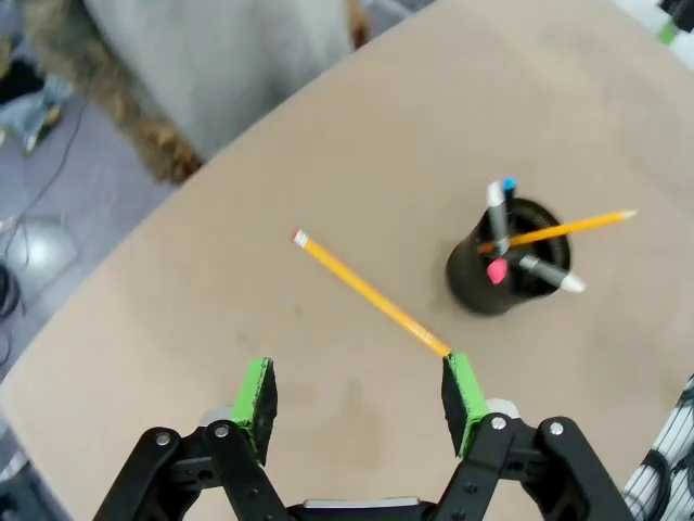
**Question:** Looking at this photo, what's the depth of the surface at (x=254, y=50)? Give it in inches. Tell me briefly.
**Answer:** The camera sees the surface at (x=254, y=50) at a depth of 16 in.

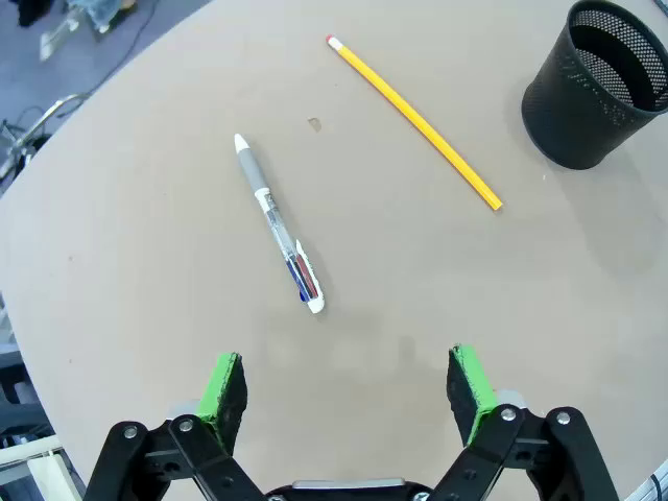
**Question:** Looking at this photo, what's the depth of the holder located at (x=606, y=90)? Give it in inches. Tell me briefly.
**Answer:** The camera sees the holder located at (x=606, y=90) at a depth of 6 in.

